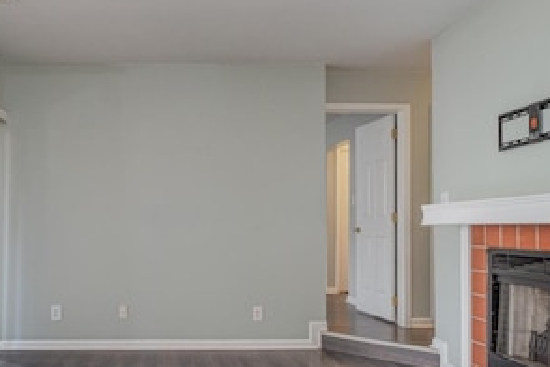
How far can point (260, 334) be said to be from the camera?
15.7 ft

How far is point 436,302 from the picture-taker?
14.5 ft

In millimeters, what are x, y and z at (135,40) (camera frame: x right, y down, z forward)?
(-1080, -1092, 4117)

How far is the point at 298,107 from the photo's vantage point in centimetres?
500

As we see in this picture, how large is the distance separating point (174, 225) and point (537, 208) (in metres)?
2.77

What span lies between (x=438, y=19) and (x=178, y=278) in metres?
2.81

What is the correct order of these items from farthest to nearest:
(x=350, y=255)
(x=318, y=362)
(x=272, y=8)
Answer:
(x=350, y=255) > (x=318, y=362) > (x=272, y=8)

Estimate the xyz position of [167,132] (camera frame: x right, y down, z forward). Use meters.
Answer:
(-0.97, -0.45, 4.77)

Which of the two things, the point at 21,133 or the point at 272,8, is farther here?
the point at 21,133

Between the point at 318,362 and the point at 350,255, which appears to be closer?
the point at 318,362

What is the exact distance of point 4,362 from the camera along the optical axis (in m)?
3.99

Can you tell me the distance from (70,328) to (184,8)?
283cm

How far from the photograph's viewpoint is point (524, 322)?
3.53 m

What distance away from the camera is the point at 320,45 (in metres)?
4.53

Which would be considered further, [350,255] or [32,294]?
[350,255]

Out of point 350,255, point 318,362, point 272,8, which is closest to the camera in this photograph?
point 272,8

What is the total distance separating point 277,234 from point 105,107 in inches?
74.4

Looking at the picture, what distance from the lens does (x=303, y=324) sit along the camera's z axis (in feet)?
15.9

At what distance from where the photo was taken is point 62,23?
367 centimetres

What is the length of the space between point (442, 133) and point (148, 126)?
235 centimetres

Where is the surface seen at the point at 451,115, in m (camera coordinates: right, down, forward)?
(1.21, -0.48, 4.27)

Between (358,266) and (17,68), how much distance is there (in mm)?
4088

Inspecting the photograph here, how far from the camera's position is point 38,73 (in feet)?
15.0
